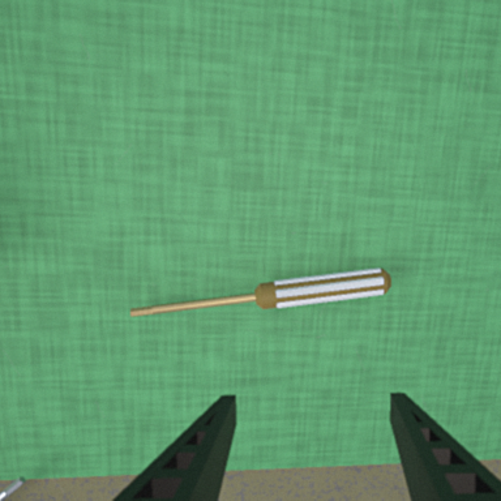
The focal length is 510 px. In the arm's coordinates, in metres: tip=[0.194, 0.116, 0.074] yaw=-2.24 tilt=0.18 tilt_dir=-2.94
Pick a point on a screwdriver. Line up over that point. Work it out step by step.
Screwdriver: pixel (291, 292)
Where the gripper would land: (282, 291)
Offset right in the image ≈ 0.004 m
Offset up in the image ≈ 0.000 m
Image right, in the arm's axes = (cos(yaw), sin(yaw)) = (cos(-2.24), sin(-2.24)) = (-0.620, -0.784)
Image up, in the arm's axes = (-sin(yaw), cos(yaw)) = (0.784, -0.620)
Move = offset right × image right + offset up × image up = 0.004 × (-0.620, -0.784) + 0.000 × (0.784, -0.620) = (-0.002, -0.003) m
Target = tip + move = (0.194, 0.116) + (-0.002, -0.003) = (0.192, 0.113) m
Length of the move = √((-0.002)² + (-0.003)²) = 0.004 m
Lined up already (within 0.02 m)? 0.004 < 0.02, so yes
